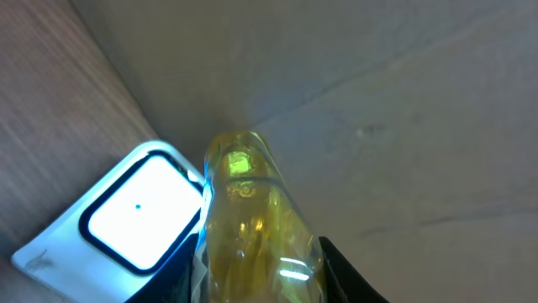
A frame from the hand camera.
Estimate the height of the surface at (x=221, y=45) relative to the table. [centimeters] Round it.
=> 14cm
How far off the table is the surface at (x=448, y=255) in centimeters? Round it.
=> 24cm
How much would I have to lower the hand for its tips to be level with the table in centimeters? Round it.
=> 22cm
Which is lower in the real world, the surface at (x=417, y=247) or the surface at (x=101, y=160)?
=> the surface at (x=101, y=160)
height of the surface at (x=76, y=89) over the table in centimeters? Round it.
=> 0cm
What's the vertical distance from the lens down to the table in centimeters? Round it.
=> 29cm
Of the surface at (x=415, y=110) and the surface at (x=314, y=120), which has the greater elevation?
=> the surface at (x=415, y=110)
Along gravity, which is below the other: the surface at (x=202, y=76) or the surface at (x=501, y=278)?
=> the surface at (x=202, y=76)
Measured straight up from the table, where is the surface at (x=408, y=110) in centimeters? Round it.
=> 26cm
